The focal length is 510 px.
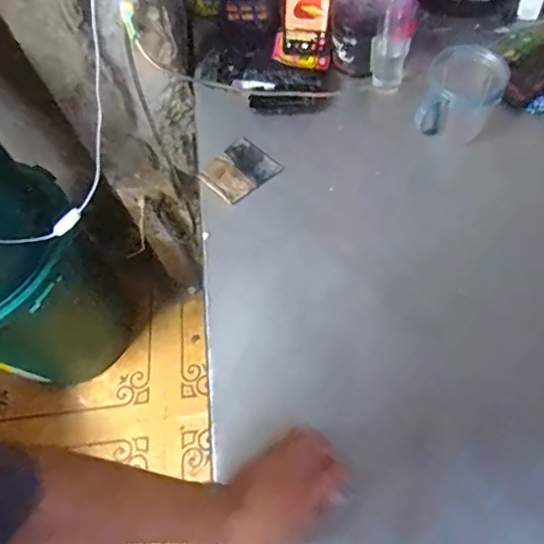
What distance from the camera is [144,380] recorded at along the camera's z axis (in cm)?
158.4

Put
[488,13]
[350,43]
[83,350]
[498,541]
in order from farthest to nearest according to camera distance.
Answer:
[83,350] > [488,13] > [350,43] > [498,541]

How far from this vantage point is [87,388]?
157.9cm

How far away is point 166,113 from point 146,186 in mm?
224

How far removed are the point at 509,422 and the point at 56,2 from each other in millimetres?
837

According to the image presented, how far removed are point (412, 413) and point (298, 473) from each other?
0.520ft

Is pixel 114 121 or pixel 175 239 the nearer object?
pixel 114 121

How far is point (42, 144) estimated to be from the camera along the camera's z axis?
4.731ft

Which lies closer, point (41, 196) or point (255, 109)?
point (255, 109)

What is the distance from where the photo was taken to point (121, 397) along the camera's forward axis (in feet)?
5.14

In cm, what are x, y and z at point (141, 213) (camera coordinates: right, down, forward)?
(-30.7, -13.8, 121.8)

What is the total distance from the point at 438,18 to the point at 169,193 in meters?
0.68

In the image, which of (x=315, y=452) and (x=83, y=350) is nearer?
(x=315, y=452)

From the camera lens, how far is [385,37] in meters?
0.78

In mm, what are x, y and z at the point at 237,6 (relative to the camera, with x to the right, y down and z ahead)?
(-63, -483, 908)

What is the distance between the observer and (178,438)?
152.3 cm

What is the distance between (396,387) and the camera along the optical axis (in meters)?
0.63

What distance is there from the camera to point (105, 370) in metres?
1.60

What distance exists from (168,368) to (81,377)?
26.1 centimetres

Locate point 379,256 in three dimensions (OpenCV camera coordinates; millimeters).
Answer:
(156, -22, 728)

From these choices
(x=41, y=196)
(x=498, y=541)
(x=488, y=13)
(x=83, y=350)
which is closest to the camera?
(x=498, y=541)

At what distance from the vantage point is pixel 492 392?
1.989 ft

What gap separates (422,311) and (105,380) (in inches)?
46.31
